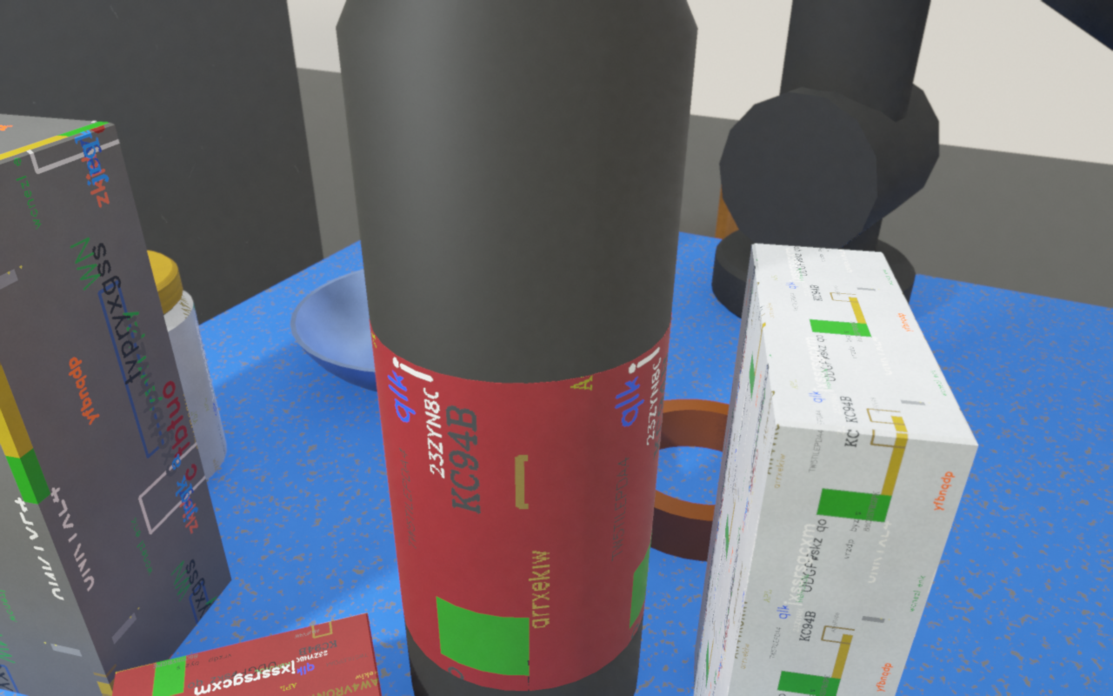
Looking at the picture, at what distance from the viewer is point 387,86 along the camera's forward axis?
6.76 inches

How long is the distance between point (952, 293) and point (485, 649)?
0.504 meters

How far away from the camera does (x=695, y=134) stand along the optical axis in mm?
4386

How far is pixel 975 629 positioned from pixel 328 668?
0.839 feet

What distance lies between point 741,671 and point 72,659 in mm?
231

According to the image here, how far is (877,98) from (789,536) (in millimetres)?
404

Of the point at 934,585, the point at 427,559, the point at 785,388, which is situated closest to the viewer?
the point at 785,388

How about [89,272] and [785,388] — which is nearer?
[785,388]

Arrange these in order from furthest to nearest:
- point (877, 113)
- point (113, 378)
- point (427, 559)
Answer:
1. point (877, 113)
2. point (113, 378)
3. point (427, 559)

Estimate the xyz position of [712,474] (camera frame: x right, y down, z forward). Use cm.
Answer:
(8.1, 6.6, 41.5)

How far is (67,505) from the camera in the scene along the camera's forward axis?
250mm

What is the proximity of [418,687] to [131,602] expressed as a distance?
107 mm

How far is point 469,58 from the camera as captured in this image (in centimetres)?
16.1

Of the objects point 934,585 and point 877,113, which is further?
point 877,113

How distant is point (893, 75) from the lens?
0.485 m

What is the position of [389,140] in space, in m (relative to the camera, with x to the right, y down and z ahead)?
(-0.037, -0.046, 0.178)

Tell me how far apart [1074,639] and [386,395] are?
0.296 m

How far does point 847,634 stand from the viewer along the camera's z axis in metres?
0.175

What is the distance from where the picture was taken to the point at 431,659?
264 mm

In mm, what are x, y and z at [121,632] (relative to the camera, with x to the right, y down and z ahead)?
(-153, 100, 281)

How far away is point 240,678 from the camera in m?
0.267

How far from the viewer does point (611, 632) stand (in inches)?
10.13
